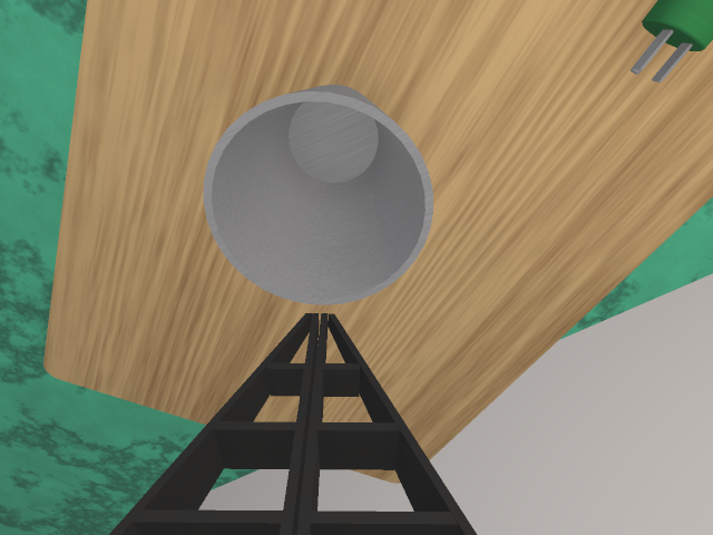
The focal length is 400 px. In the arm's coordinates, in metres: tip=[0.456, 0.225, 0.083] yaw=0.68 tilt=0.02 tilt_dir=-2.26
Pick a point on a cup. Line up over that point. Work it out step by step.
Cup: at (319, 196)
Where the gripper would land: (342, 142)
Error right in the image ≈ -0.013 m
Error up in the image ≈ -0.028 m
Image right, in the arm's axes = (cos(yaw), sin(yaw)) = (cos(0.68), sin(0.68)) = (0.778, 0.629)
Image up, in the arm's axes = (-sin(yaw), cos(yaw)) = (-0.629, 0.778)
Move = error right × image right + error up × image up = -0.013 × (0.778, 0.629) + (-0.028) × (-0.629, 0.778) = (0.007, -0.030) m
Goal = tip + move = (0.456, 0.225) + (0.007, -0.030) = (0.463, 0.195) m
Length of the move = √(0.007² + (-0.030)²) = 0.031 m
Already lined up (within 0.02 m)? 0.031 ≥ 0.02, so no
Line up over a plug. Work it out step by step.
Plug: at (684, 28)
Where the gripper would land: (342, 142)
Error right in the image ≈ 0.157 m
Error up in the image ≈ 0.059 m
Image right, in the arm's axes = (cos(yaw), sin(yaw)) = (cos(0.68), sin(0.68)) = (0.778, 0.629)
Image up, in the arm's axes = (-sin(yaw), cos(yaw)) = (-0.629, 0.778)
Move = error right × image right + error up × image up = 0.157 × (0.778, 0.629) + 0.059 × (-0.629, 0.778) = (0.085, 0.145) m
Goal = tip + move = (0.456, 0.225) + (0.085, 0.145) = (0.541, 0.370) m
Length of the move = √(0.085² + 0.145²) = 0.168 m
Already lined up (within 0.02 m)? 0.168 ≥ 0.02, so no
